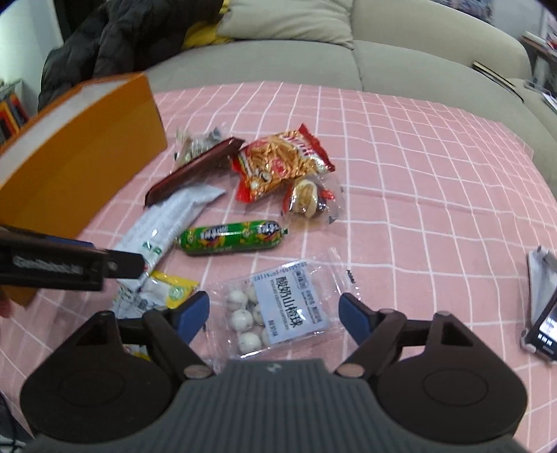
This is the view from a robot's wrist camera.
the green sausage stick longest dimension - 9 cm
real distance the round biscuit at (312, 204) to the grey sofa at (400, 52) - 78 cm
